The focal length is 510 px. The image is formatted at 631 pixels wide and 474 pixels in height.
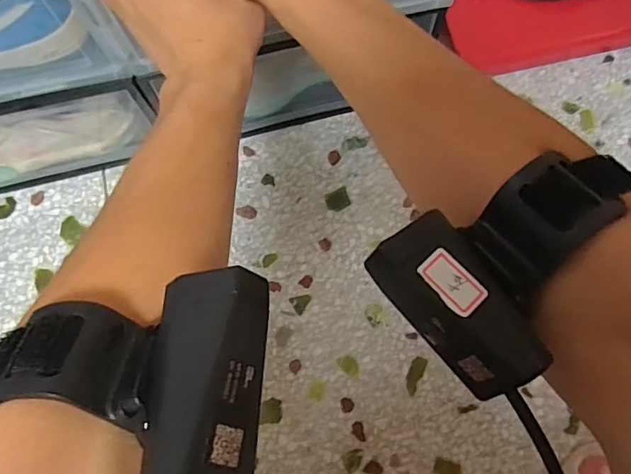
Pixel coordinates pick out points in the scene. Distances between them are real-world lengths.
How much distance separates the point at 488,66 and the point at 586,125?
0.565 ft

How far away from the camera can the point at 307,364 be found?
24.03 inches

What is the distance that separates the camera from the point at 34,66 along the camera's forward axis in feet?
1.653

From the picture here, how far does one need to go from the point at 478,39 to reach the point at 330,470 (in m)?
0.629

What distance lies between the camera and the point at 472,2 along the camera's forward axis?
28.70 inches

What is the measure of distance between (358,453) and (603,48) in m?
0.650

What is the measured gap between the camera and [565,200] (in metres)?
0.182

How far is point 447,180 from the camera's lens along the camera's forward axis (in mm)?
220

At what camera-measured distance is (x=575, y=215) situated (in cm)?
18.0

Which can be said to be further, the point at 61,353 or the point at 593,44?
the point at 593,44

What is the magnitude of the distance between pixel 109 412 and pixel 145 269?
0.192 feet

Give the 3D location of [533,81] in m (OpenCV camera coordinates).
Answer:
(0.306, -0.219, 0.705)

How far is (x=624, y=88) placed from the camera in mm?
703

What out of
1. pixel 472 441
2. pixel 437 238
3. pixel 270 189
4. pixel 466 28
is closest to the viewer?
pixel 437 238

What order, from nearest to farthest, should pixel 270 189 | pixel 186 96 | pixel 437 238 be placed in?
pixel 437 238 < pixel 186 96 < pixel 270 189

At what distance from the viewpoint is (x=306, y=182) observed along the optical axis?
0.665 metres

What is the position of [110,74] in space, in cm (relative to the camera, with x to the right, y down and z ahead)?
(-20.1, -15.9, 49.9)

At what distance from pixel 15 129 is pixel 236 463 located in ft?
1.968

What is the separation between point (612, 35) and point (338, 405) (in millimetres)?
641

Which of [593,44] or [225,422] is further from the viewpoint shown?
[593,44]

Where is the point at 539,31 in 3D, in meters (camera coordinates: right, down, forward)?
(0.323, -0.296, 0.722)

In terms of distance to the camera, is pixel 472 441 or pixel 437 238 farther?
pixel 472 441

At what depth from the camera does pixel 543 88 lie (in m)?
0.700
